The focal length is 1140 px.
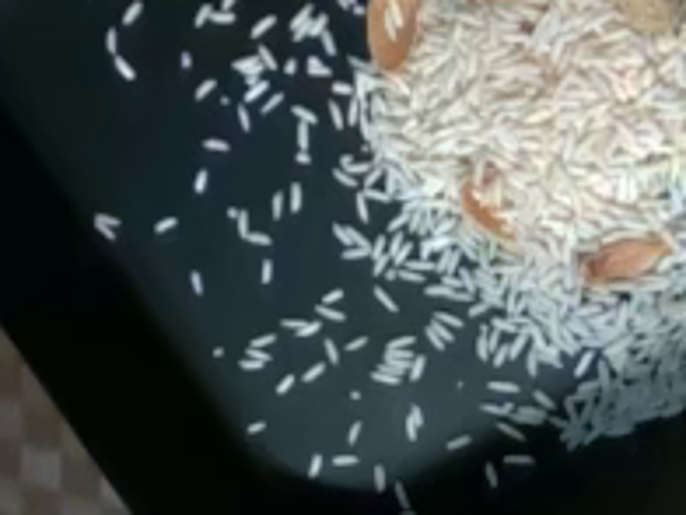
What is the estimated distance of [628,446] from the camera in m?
0.25

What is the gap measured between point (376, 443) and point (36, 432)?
0.312 feet

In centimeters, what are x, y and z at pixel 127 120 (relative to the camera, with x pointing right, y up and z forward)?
(-5.2, 3.3, 26.8)

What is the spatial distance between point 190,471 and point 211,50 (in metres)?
0.10

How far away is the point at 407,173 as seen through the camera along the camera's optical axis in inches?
9.89

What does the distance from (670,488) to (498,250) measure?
5.9cm

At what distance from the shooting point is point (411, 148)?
0.25 metres

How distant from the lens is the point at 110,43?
0.863ft

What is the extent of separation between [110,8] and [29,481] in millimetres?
133

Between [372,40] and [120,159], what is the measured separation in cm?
6.9

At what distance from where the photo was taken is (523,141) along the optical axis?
0.793ft

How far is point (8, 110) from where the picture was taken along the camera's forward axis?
276mm

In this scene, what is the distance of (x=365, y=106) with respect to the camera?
25.0 cm

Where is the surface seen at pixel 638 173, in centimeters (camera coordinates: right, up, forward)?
(5.7, 1.7, 23.7)

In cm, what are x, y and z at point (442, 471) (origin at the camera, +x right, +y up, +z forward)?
(2.2, -5.0, 27.0)

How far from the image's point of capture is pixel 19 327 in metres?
0.26

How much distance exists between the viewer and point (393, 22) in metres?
0.24
